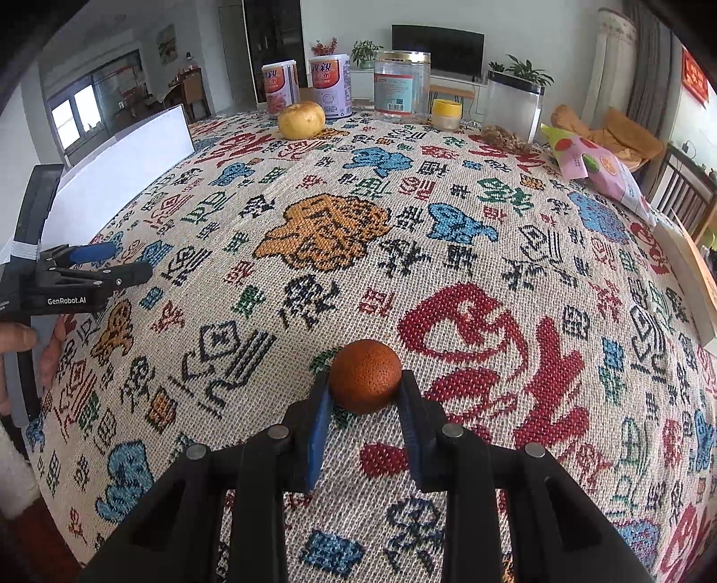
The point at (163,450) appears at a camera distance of 10.3 cm.
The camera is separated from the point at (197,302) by 16.1 cm.
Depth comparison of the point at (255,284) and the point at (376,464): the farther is the point at (255,284).
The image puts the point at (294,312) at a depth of 15.4 cm.
